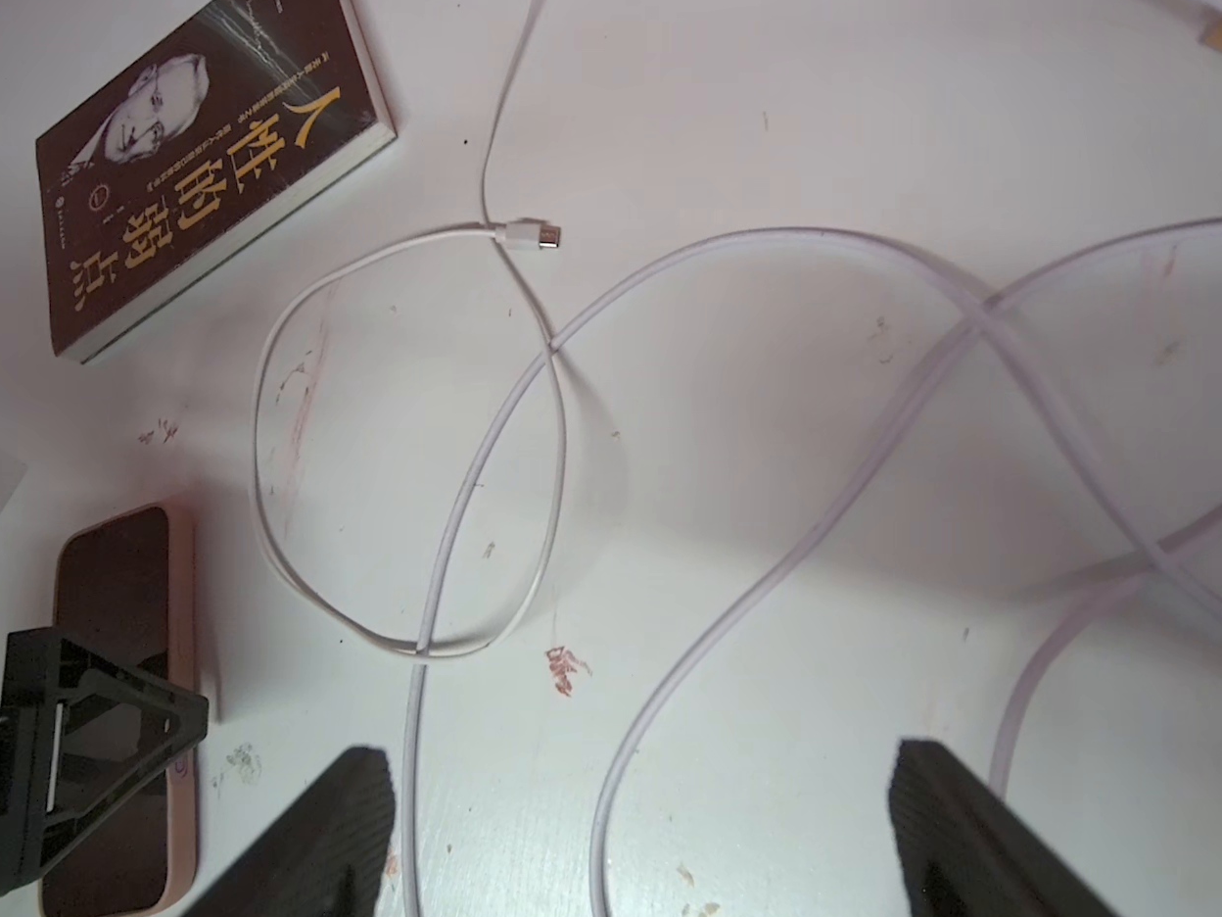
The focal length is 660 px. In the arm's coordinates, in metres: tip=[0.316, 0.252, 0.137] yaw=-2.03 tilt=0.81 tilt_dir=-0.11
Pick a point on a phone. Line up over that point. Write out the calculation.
Phone: pixel (125, 564)
Spot straight below the gripper: (766, 698)
Error right in the image ~ -0.278 m
Error up in the image ~ 0.041 m
Image right, in the arm's axes = (cos(yaw), sin(yaw)) = (cos(-2.03), sin(-2.03)) = (-0.443, -0.896)
Image up, in the arm's axes = (-sin(yaw), cos(yaw)) = (0.896, -0.443)
Move = error right * image right + error up * image up = -0.278 * (-0.443, -0.896) + 0.041 * (0.896, -0.443) = (0.160, 0.231) m
New position = tip + move = (0.316, 0.252) + (0.160, 0.231) = (0.476, 0.483) m
Length of the move = sqrt(0.160**2 + 0.231**2) = 0.281 m
Lined up already (within 0.02 m)? 0.281 >= 0.02, so no
